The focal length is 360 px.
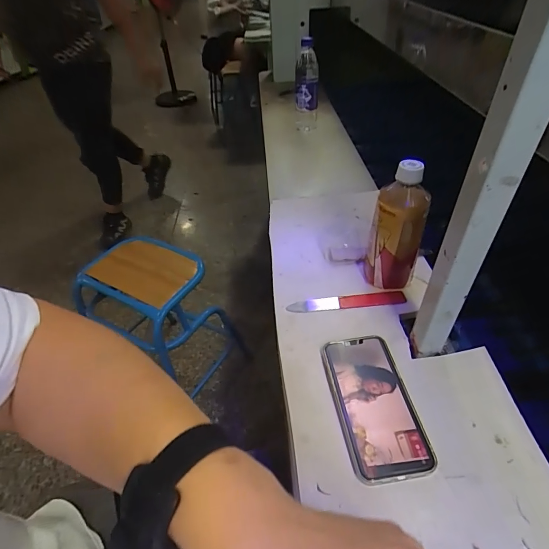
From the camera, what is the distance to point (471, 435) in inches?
14.77

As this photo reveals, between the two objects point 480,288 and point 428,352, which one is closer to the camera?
point 428,352

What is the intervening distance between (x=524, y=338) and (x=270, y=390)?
2.743ft

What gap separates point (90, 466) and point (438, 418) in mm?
338

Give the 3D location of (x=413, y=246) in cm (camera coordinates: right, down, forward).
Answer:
(18.7, -3.8, 47.9)

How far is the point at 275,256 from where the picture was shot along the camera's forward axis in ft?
1.930

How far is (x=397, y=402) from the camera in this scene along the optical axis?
0.393 metres

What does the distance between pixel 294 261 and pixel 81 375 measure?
38.6cm

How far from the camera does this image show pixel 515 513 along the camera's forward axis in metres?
0.324

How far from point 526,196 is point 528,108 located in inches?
23.50

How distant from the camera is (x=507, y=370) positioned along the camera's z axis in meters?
0.512

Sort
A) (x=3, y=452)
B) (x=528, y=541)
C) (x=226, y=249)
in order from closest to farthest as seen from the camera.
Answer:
(x=528, y=541), (x=3, y=452), (x=226, y=249)

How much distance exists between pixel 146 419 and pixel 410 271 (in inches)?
16.03

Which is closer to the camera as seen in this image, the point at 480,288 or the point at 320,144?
the point at 480,288

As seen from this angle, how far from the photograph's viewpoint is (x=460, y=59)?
0.947 meters

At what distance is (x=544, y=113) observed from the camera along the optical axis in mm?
249

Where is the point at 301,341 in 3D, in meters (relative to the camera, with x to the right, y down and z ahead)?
(0.036, 0.088, 0.467)

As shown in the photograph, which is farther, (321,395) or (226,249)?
(226,249)

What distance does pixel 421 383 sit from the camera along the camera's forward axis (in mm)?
418

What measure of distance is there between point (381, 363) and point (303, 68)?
2.746 ft

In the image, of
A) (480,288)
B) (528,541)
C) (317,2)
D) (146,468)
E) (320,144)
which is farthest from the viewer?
(317,2)

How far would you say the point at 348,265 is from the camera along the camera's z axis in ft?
1.871

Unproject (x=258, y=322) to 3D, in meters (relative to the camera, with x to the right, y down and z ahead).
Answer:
(-0.064, 0.186, 1.387)
